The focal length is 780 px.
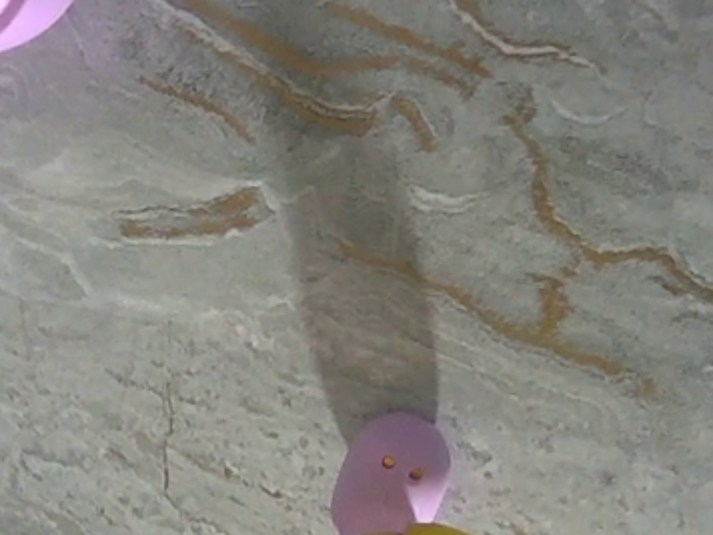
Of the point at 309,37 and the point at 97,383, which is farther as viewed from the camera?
the point at 97,383

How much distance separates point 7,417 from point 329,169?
7.4cm

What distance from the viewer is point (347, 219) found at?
109 mm

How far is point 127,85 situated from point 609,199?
0.223 ft

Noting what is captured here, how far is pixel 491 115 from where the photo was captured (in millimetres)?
100

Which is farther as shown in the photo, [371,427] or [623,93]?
[371,427]

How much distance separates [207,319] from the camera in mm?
120

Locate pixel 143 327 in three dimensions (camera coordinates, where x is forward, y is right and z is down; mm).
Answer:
(124, -33, 9)

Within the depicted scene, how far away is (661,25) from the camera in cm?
9.1

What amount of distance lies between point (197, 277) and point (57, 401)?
36 millimetres

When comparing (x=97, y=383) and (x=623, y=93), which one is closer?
(x=623, y=93)

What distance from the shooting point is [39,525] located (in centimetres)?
14.2

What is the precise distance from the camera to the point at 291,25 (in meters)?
0.103

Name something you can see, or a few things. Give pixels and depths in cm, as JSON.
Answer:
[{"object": "loose pink earbud", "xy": [395, 475], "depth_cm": 11.2}]

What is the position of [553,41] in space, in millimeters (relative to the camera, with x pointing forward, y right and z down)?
(95, 24, -28)

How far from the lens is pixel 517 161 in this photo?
10.1 centimetres

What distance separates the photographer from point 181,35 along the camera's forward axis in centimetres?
10.7

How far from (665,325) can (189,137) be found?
7.0 cm
